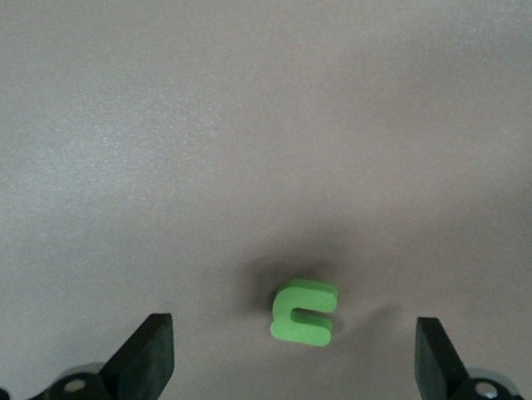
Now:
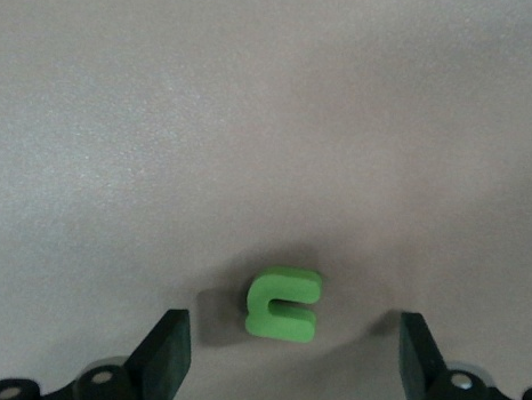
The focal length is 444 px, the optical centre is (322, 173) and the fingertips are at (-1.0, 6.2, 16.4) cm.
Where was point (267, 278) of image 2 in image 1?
[290, 289]
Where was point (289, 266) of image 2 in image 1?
[308, 276]
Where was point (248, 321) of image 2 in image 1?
[272, 326]
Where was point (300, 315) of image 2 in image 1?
[319, 322]
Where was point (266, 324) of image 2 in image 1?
[288, 329]
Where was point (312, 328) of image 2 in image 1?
[328, 334]
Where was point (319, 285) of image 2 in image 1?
[335, 296]
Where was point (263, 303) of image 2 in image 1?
[286, 311]
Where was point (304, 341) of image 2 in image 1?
[321, 345]
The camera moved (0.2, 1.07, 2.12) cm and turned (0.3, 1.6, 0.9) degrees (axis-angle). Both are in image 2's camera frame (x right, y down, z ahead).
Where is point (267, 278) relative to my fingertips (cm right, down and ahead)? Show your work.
Match in image 1: (290, 289)
Lens distortion: small, but the shift is too small to rely on once the turn is undone
Depth: about 14.6 cm
Right of the camera = (x - centre x) * depth / focal length = (267 - 322) * 14.6 / 444 = -1.8 cm
Down from the camera = (y - centre y) * depth / focal length = (278 - 173) * 14.6 / 444 = 3.5 cm
Offset = (right, down, depth) - fingertips = (-1.8, 3.5, 14.6) - (-1.0, 6.2, 16.4) = (-0.8, -2.7, -1.8) cm
Between the fingers? no
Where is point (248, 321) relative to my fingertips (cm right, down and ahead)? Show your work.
Match in image 1: (272, 326)
Lens distortion: small
Corrected for the turn = (272, 326) rotated by (-0.3, -1.6, -0.9) degrees = (262, 330)
Shift in x = 262 - 248 = 14 px
Pixels from centre = 262 - 322 = -60 px
Depth = (focal length * move right - pixels from centre * move ahead) / shift = (444 * 0.2 - (-60) * 2.12) / 14 = (88.8 - (-127.2)) / 14 = 216 / 14 = 15.4 cm
Right of the camera = (x - centre x) * depth / focal length = (248 - 322) * 15.4 / 444 = -2.6 cm
Down from the camera = (y - centre y) * depth / focal length = (321 - 173) * 15.4 / 444 = 5.1 cm
Offset = (right, down, depth) - fingertips = (-2.6, 5.1, 15.4) - (-1.0, 6.2, 16.4) = (-1.6, -1.1, -1.0) cm
Between the fingers? maybe
